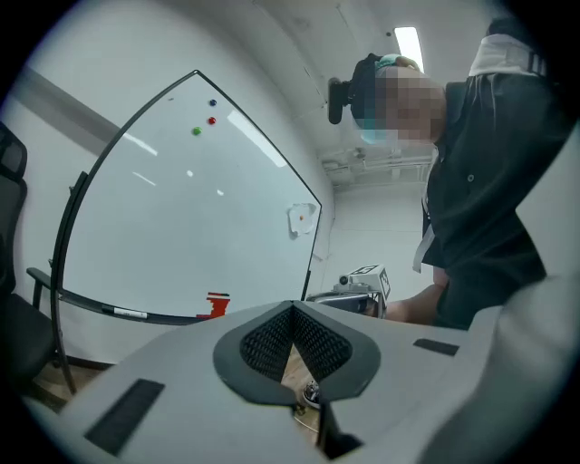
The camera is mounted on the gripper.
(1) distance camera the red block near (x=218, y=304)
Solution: Judging by eye, the red block near (x=218, y=304) is 0.46 m from the camera.
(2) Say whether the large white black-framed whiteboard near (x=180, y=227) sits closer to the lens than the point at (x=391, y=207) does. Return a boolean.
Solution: true
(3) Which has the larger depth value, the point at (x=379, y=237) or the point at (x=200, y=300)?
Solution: Given the point at (x=379, y=237) and the point at (x=200, y=300), the farther one from the lens is the point at (x=379, y=237).
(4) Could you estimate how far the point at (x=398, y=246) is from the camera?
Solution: The depth of the point at (x=398, y=246) is 1.84 m.
